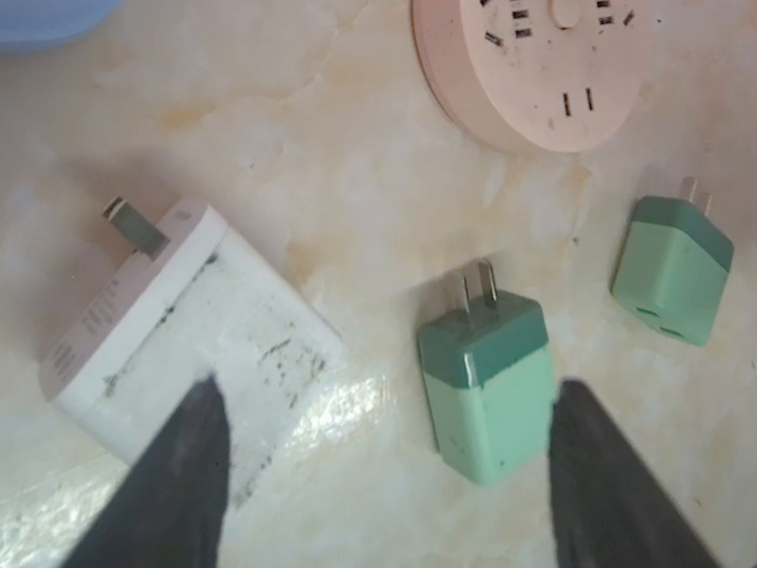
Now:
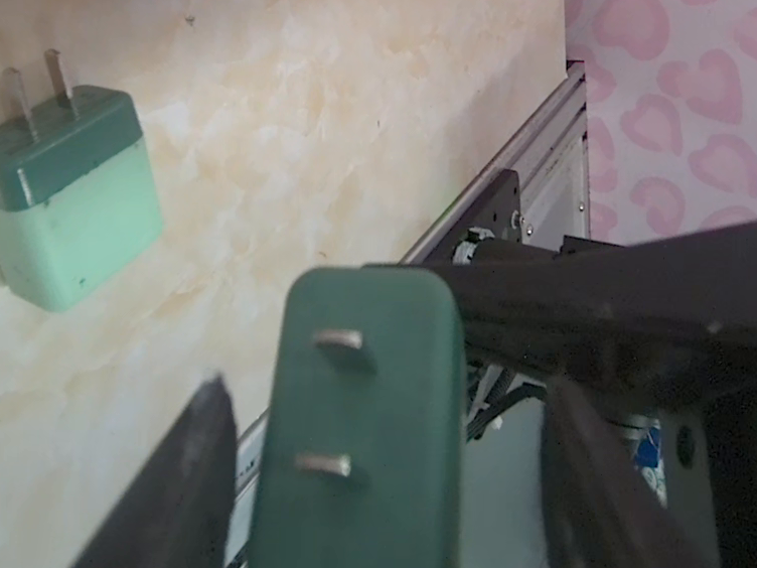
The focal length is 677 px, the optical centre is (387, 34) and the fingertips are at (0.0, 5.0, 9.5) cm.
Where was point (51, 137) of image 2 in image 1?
[486, 330]
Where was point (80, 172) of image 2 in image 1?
[505, 364]
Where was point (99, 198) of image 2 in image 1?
[516, 391]
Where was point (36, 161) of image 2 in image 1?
[477, 349]
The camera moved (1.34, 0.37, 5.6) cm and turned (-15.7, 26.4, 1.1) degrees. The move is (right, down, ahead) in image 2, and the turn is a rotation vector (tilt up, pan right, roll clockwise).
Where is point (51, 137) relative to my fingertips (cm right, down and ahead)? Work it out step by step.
In image 1: (486, 330)
Lens distortion: small
With the camera's turn undone = (486, 330) rotated by (15.7, -26.4, -1.1) degrees = (172, 133)
Shift in x = 172 - 51 = 121 px
Pixels from centre = 172 - 387 = -215 px
Depth = (focal length × move right - pixels from centre × move ahead) / shift = (677 × 1.34 - (-215) × 5.6) / 121 = (907.18 - (-1204)) / 121 = 2111.18 / 121 = 17.4 cm
Right of the camera ≈ -8.6 cm
Down from the camera ≈ 2.5 cm
Offset = (right, down, depth) - fingertips = (-8.6, 2.5, 17.4) - (0.0, 5.0, 9.5) = (-8.6, -2.5, 7.9) cm
Is that point where the fingertips would close? no
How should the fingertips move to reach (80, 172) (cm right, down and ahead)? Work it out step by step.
In image 1: (505, 364)
Lens distortion: small
With the camera's turn undone = (505, 364) rotated by (15.7, -26.4, -1.1) degrees = (192, 160)
Shift in x = 192 - 80 = 112 px
Pixels from centre = 192 - 387 = -195 px
Depth = (focal length × move right - pixels from centre × move ahead) / shift = (677 × 1.34 - (-195) × 5.6) / 112 = (907.18 - (-1092)) / 112 = 1999.18 / 112 = 17.8 cm
Right of the camera ≈ -8.1 cm
Down from the camera ≈ 3.4 cm
Offset = (right, down, depth) - fingertips = (-8.1, 3.4, 17.8) - (0.0, 5.0, 9.5) = (-8.1, -1.6, 8.3) cm
Is that point where the fingertips would close? no
